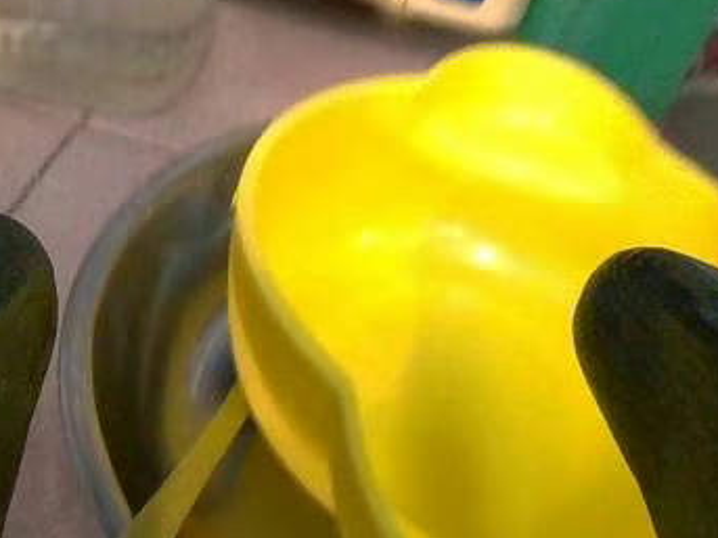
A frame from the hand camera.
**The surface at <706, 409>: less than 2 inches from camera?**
no

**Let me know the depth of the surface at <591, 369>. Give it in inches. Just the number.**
4.2

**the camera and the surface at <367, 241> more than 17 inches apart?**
no

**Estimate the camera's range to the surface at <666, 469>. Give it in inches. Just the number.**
3.5

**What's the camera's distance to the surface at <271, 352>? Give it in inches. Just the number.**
5.3

